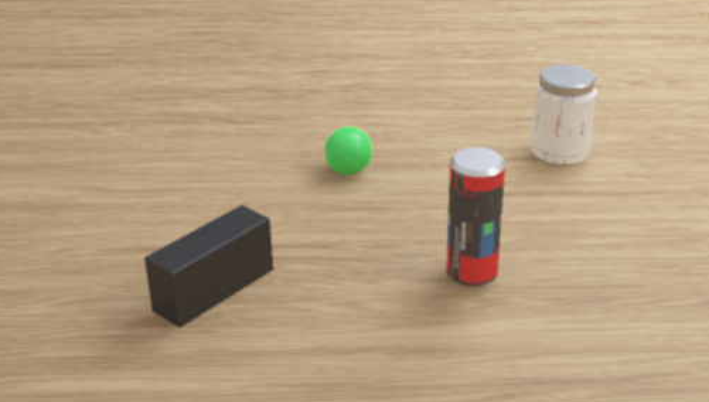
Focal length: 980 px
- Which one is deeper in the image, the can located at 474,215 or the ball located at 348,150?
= ball
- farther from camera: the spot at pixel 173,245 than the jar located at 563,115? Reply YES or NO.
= NO
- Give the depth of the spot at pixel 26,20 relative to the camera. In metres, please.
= 1.610
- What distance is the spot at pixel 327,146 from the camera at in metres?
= 1.147
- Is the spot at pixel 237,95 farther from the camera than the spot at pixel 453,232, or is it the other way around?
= spot at pixel 237,95
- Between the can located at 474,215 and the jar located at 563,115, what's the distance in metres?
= 0.276
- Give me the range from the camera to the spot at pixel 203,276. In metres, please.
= 0.928
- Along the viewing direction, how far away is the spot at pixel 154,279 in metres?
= 0.923
